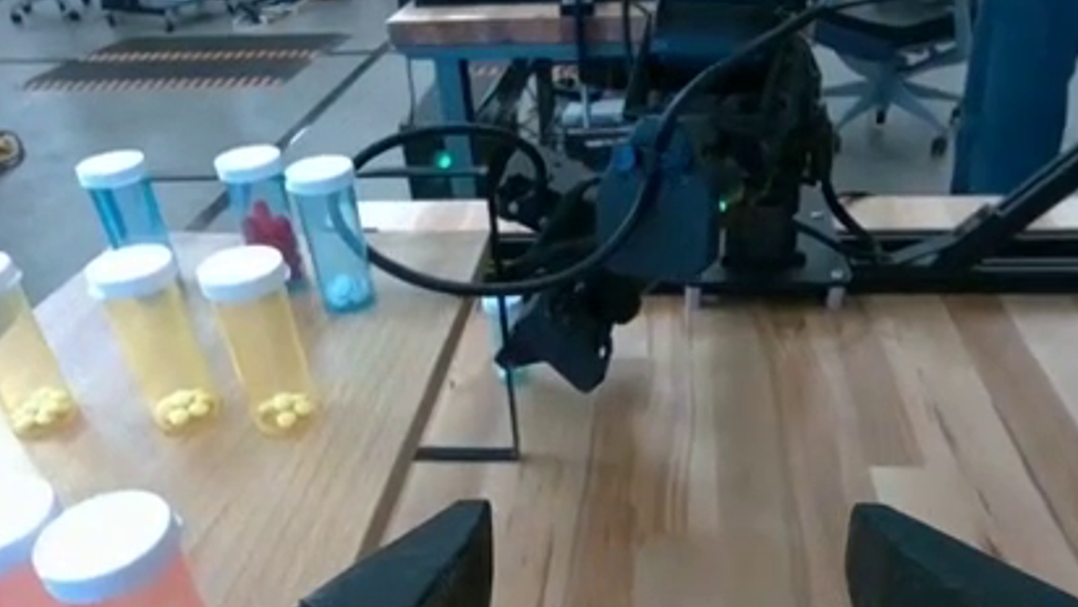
(1) What is the real-world size of the yellow medicine bottle at (129, 276) at its longest?
Solution: 65 mm.
(2) Find the true width of the yellow medicine bottle at (129, 276).
Solution: 24 mm.
